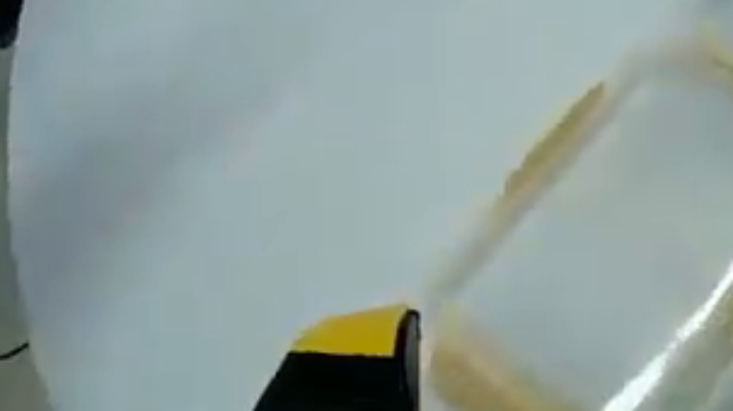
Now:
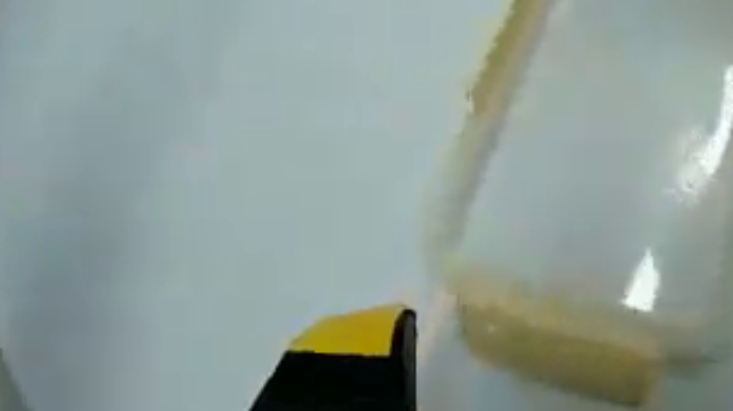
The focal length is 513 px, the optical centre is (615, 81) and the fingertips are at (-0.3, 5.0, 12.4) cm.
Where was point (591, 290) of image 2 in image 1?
[555, 374]
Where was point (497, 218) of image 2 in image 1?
[500, 289]
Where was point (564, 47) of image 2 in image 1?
[601, 168]
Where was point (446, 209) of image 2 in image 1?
[455, 264]
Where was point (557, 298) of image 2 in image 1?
[525, 371]
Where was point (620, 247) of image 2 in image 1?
[593, 347]
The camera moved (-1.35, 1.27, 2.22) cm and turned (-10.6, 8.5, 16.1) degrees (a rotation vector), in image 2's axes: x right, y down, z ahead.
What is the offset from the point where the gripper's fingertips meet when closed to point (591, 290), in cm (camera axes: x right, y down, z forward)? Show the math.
Match in image 1: (555, 374)
Lens distortion: too large to triangulate
Depth ≈ 15.4 cm
Right of the camera ≈ -0.8 cm
Down from the camera ≈ 6.7 cm
Offset = (right, down, depth) - fingertips = (-0.8, 6.7, 15.4) - (-0.3, 5.0, 12.4) = (-0.5, 1.7, 3.0) cm
Between the fingers? no
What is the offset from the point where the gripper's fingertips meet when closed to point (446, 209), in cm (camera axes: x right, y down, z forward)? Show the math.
Match in image 1: (455, 264)
Lens distortion: too large to triangulate
Depth ≈ 16.8 cm
Right of the camera ≈ -5.9 cm
Down from the camera ≈ 4.4 cm
Offset = (right, down, depth) - fingertips = (-5.9, 4.4, 16.8) - (-0.3, 5.0, 12.4) = (-5.6, -0.6, 4.4) cm
Between the fingers? no
